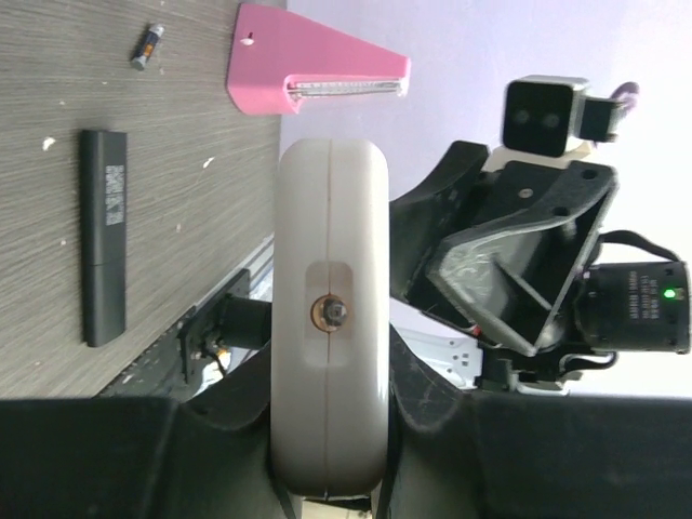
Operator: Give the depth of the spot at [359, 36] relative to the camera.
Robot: 0.730m
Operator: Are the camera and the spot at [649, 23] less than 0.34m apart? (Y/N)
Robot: N
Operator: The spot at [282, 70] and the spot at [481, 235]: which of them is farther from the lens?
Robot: The spot at [282, 70]
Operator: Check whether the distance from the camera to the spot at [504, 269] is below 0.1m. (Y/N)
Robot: N
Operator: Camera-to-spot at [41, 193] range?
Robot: 0.275m
